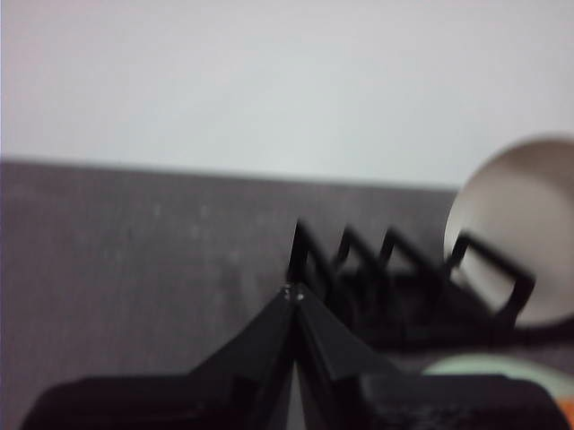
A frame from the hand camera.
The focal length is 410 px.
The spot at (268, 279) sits 443mm from the camera.
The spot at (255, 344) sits 90mm from the camera.
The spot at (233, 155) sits 778mm from the camera.
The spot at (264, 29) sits 707mm from the camera.
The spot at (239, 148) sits 775mm from the camera.
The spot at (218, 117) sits 744mm from the camera.
